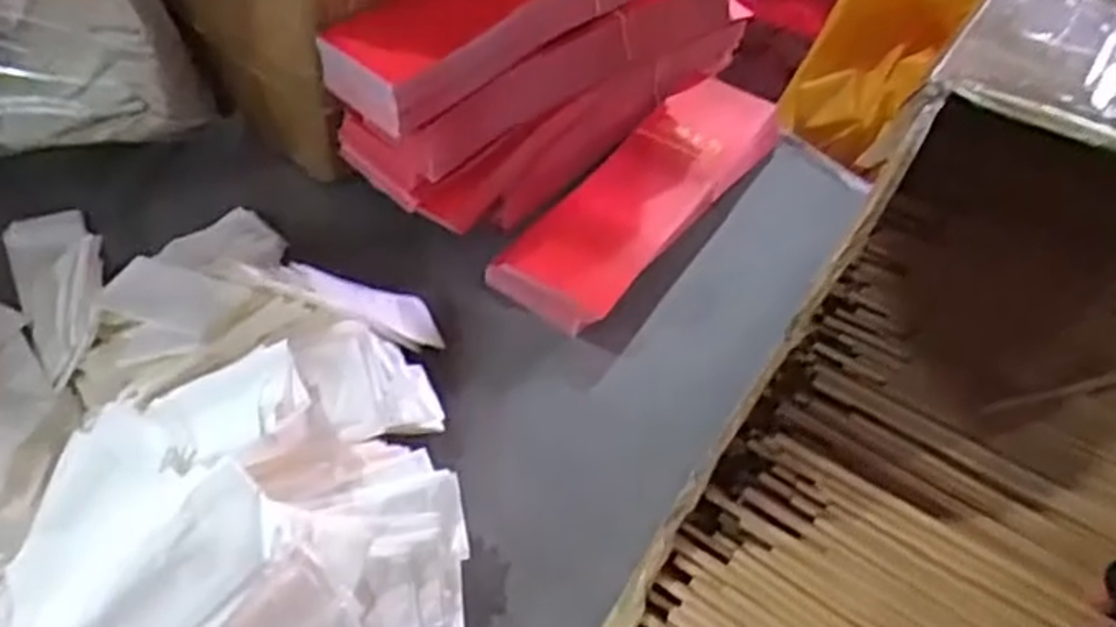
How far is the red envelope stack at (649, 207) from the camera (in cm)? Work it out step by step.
Edge pixels: (525, 307), (753, 95)
Real size: about 22.5 cm
Size in pixels = sqrt((753 - 525)^2 + (307 - 95)^2) = 311 px
Focal length: about 980 px
Distance from the camera = focal length * real size / size in pixels = 980 * 22.5 / 311 = 70.9 cm
